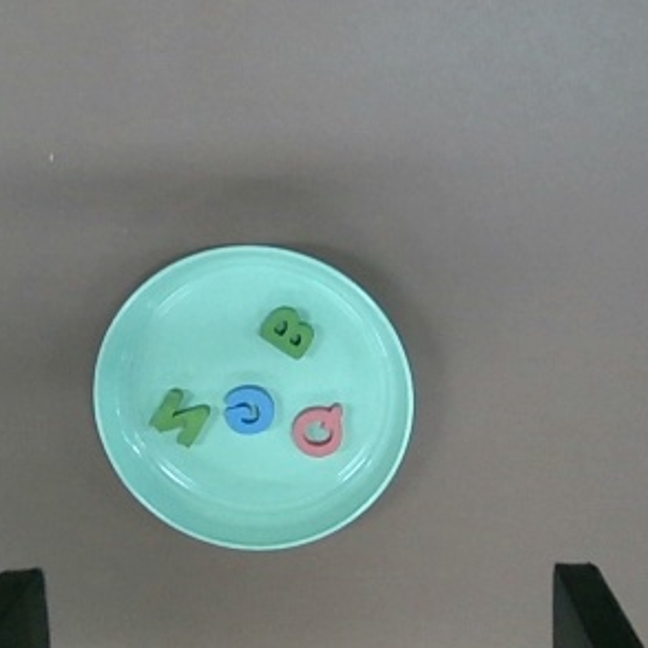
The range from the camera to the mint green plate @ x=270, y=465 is 55.9 cm.
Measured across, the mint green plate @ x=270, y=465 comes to 19.6 cm.
